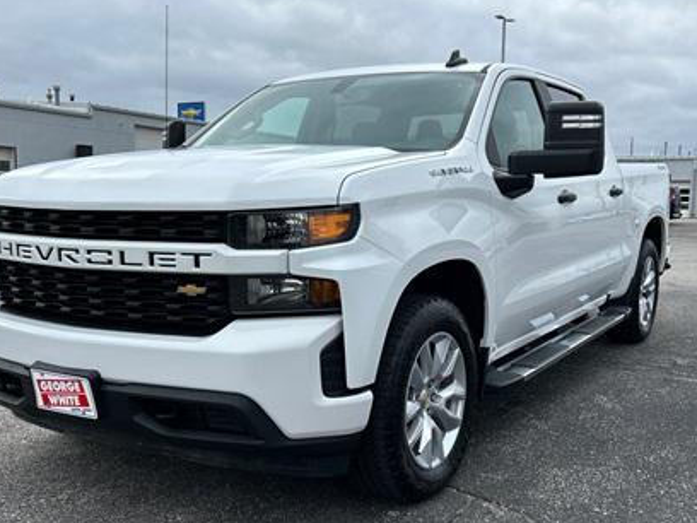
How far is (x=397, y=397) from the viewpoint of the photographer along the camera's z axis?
305cm

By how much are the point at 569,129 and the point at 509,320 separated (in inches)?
38.6

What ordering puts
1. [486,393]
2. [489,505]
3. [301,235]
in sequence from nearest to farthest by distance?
[301,235] < [489,505] < [486,393]

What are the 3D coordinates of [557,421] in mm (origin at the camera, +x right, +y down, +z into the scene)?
(1177, 897, 4526)

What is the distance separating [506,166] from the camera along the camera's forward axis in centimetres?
407

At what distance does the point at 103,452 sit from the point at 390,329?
1744 millimetres

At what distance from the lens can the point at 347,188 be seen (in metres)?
2.86

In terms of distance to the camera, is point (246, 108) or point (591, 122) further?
point (246, 108)

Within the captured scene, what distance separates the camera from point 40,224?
3.23 meters

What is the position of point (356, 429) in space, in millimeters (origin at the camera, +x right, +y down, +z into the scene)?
(28, 602, 2899)

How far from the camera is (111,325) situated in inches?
119

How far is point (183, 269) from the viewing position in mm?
2825

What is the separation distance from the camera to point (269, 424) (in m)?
2.74

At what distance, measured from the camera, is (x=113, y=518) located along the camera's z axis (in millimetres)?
3234

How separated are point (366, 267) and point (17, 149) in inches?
1645

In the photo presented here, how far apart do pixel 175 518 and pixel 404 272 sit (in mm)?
1339

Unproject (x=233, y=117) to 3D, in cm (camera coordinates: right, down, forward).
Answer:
(-67, -84, 488)

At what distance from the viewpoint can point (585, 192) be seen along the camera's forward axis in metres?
5.06

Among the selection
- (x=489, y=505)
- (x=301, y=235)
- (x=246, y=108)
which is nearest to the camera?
(x=301, y=235)

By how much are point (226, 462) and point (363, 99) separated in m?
2.28

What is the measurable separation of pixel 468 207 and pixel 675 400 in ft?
7.66

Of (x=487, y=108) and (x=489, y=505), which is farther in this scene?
(x=487, y=108)
